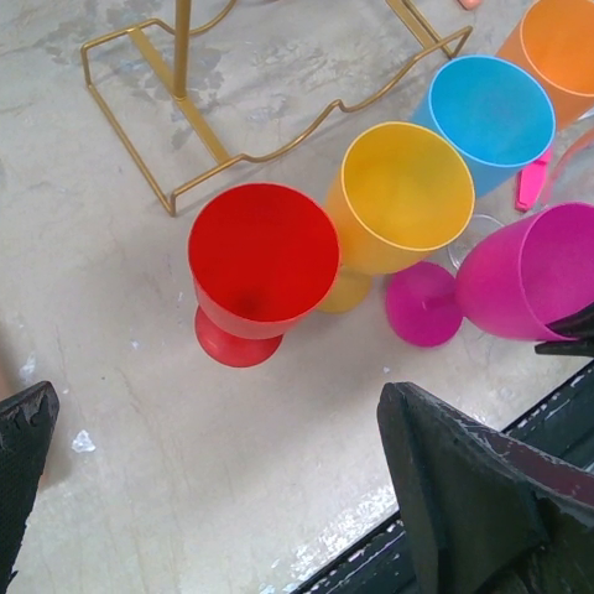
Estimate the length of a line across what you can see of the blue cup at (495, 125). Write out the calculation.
Actual size ≈ 8.4 cm
Edge pixels: (443, 65), (528, 163)
Apparent size = √((528 - 443)² + (163 - 65)²) = 130 px
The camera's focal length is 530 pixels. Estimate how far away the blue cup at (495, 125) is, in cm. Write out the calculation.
Distance = focal length × actual size / apparent size = 530 × 8.4 / 130 = 34.2 cm
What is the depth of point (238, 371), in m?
0.437
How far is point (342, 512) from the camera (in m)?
0.418
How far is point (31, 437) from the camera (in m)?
0.130
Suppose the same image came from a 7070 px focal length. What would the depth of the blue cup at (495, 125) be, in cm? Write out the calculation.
Distance = focal length × actual size / apparent size = 7070 × 8.4 / 130 = 456.8 cm
